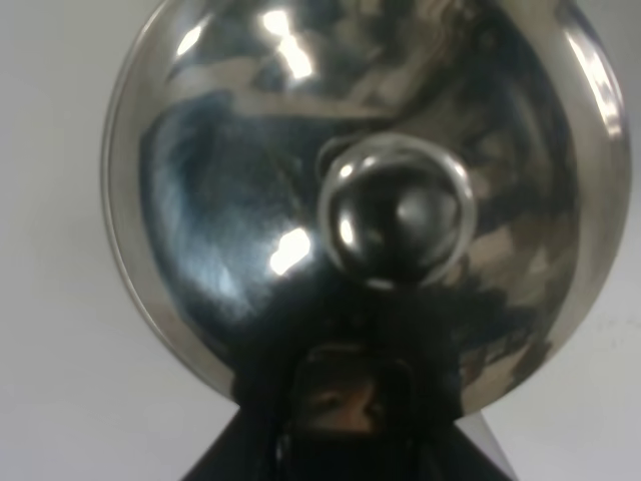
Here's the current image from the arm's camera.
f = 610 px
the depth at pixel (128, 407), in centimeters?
The camera is separated from pixel (128, 407) by 29.2 cm.

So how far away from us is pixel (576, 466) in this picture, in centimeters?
Seen from the camera, pixel (576, 466) lies at a depth of 31.7 cm.

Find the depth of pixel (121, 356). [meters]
The distance from the camera to pixel (121, 356) is 0.289 m.

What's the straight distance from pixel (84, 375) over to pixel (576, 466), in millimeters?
distance from pixel (84, 375) to pixel (576, 466) is roughly 251 mm

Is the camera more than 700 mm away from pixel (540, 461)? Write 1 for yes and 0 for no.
0

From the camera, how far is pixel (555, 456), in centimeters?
From the lens, pixel (555, 456) is about 32.3 cm away.

